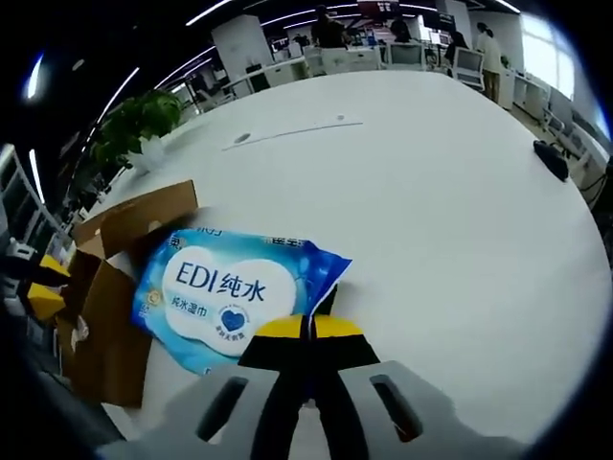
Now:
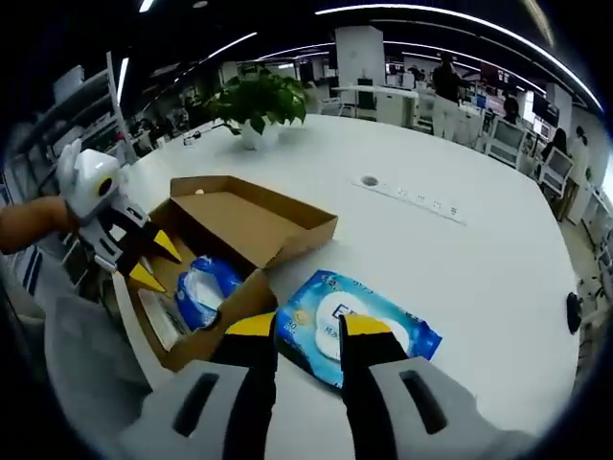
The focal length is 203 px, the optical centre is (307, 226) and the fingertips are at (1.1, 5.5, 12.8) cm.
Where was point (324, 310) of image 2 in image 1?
[168, 277]
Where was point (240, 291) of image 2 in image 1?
[93, 289]
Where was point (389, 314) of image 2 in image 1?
[252, 253]
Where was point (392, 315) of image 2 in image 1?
[257, 253]
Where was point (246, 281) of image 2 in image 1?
[94, 276]
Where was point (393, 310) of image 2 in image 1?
[254, 244]
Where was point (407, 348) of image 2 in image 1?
[295, 291]
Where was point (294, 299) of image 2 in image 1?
[145, 279]
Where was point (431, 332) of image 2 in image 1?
[323, 253]
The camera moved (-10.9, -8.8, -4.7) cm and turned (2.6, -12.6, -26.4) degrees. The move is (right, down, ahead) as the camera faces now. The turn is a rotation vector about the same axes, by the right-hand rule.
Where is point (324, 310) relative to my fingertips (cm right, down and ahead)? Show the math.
Match in image 1: (168, 277)
Lens distortion: too large to triangulate
Depth by eye: about 20.4 cm
Right of the camera: about 1.8 cm
Down from the camera: about 9.0 cm
Offset = (right, down, depth) - fingertips = (1.8, 9.0, 20.4) - (1.1, 5.5, 12.8) = (0.7, 3.5, 7.6) cm
Would the fingertips close on that exact spot? no
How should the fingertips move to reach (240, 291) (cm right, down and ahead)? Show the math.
Match in image 1: (93, 289)
Lens distortion: too large to triangulate
Depth by eye: about 18.4 cm
Right of the camera: about -6.6 cm
Down from the camera: about 6.4 cm
Offset = (right, down, depth) - fingertips = (-6.6, 6.4, 18.4) - (1.1, 5.5, 12.8) = (-7.7, 0.9, 5.6) cm
Would the fingertips close on that exact spot? no
